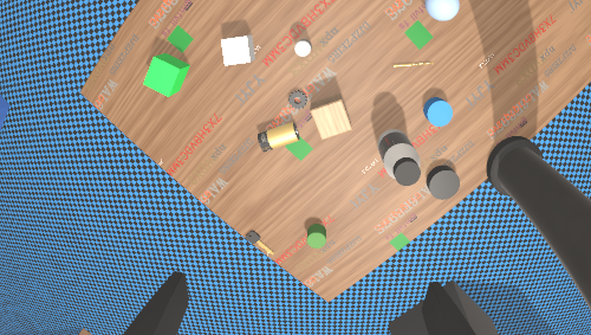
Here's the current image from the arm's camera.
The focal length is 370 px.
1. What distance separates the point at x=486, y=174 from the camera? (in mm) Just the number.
503
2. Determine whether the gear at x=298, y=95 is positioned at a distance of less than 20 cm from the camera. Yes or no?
No
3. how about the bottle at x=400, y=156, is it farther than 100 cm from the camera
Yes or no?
No
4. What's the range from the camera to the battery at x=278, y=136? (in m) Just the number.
0.479
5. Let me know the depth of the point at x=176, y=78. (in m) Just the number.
0.448
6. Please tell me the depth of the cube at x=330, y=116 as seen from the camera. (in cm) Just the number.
44.8
